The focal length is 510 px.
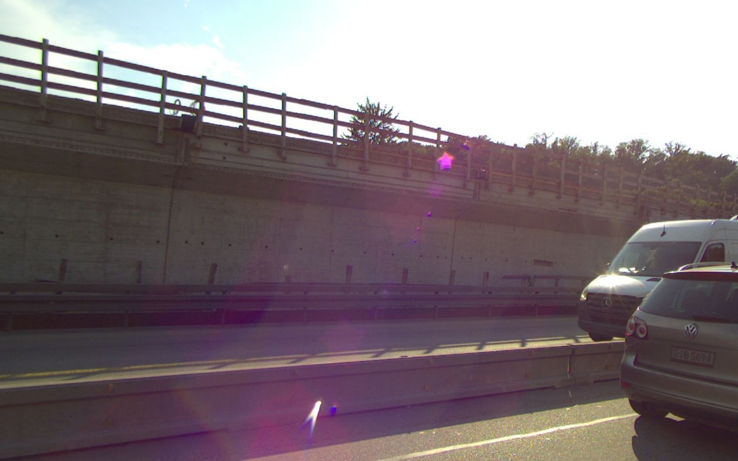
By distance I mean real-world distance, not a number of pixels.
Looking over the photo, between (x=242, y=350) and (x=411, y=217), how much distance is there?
1139 centimetres

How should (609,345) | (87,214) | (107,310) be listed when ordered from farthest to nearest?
(87,214), (107,310), (609,345)

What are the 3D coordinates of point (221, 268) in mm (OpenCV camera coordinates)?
(-4366, 1094, 15426)

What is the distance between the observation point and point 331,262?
1715 centimetres

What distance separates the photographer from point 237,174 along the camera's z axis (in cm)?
1488

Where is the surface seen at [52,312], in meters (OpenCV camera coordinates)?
(-6.71, 1.70, 11.20)

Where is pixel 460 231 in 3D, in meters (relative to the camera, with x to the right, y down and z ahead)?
(3.54, 0.04, 19.67)

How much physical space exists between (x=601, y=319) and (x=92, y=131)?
41.9ft

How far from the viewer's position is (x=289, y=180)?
1565 centimetres

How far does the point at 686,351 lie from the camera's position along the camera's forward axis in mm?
3557

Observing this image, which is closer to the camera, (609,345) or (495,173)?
(609,345)

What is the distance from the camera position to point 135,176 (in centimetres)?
1423

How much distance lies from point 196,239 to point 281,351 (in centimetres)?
804

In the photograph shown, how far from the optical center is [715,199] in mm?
26791

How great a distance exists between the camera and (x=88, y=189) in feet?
45.5

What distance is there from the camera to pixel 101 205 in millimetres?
14025

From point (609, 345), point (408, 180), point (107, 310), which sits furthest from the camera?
point (408, 180)

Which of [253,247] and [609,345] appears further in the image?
[253,247]

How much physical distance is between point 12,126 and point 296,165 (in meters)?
6.77

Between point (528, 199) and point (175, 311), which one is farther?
point (528, 199)

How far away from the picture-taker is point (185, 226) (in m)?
15.0

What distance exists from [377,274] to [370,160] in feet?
12.7

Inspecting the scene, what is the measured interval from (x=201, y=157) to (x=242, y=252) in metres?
3.04
